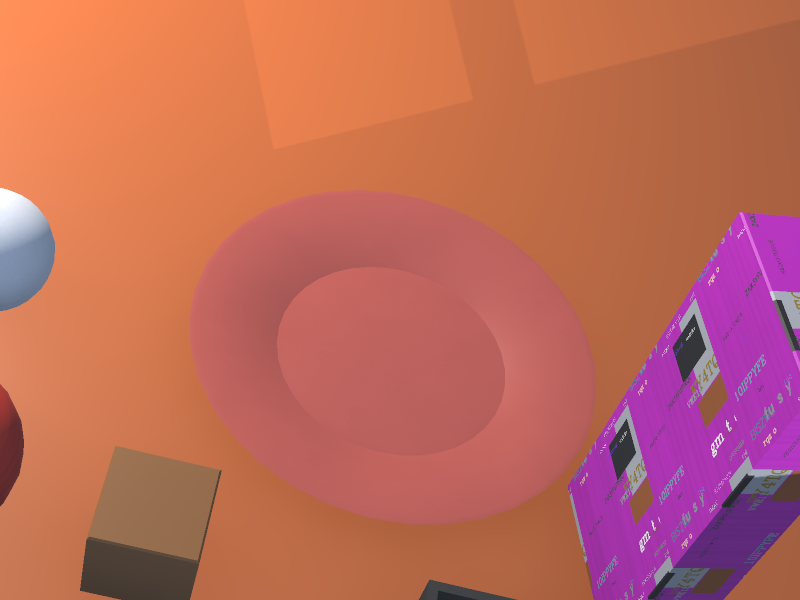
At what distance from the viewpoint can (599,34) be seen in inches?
34.49

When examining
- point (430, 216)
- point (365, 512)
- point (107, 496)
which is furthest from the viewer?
point (430, 216)

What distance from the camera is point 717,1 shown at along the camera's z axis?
0.935 m

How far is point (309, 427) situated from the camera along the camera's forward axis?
0.614 m

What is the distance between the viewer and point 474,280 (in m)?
0.696

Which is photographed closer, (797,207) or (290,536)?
(290,536)

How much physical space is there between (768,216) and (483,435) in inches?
7.77

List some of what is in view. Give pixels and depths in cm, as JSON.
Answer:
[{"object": "cube", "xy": [148, 527], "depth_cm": 52.0}]

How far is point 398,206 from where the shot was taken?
708 mm

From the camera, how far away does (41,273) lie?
601mm

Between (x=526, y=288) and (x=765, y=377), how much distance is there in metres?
0.237

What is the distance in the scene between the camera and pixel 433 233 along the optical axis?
27.77 inches

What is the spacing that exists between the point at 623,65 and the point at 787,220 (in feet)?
1.263

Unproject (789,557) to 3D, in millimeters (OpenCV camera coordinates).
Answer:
(187, 124, 641)

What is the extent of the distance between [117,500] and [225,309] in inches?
5.46

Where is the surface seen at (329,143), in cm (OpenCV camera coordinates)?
(-3.9, -8.8, 74.8)

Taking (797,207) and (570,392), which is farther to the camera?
(797,207)

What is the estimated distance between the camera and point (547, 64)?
0.842 meters
